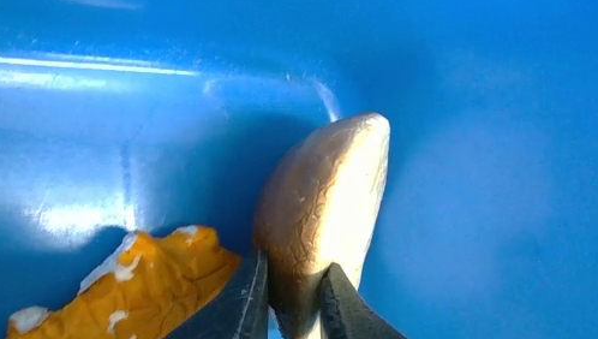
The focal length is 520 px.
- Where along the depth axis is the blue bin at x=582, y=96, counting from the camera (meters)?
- 0.145 meters.
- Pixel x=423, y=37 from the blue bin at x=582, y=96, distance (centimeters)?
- 4.9 centimeters.
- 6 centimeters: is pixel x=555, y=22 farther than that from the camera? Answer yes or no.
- Yes.
